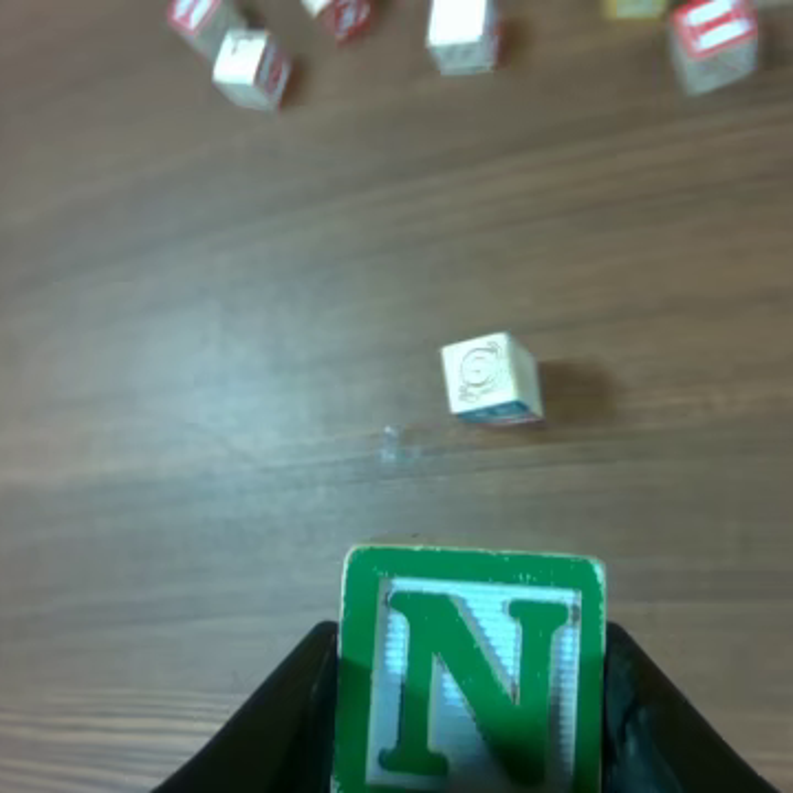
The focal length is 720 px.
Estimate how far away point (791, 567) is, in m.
0.311
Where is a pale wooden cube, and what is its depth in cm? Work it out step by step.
Pixel: (247, 75)
Edges: (216, 57), (286, 78)
Size in the image = sqrt((286 - 216)**2 + (78 - 57)**2) = 73 px
Real size ~ 4.2 cm
Distance from the camera = focal length * real size / size in the image = 720 * 4.2 / 73 = 41.4 cm
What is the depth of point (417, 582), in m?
0.083
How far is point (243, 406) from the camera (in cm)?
41.0
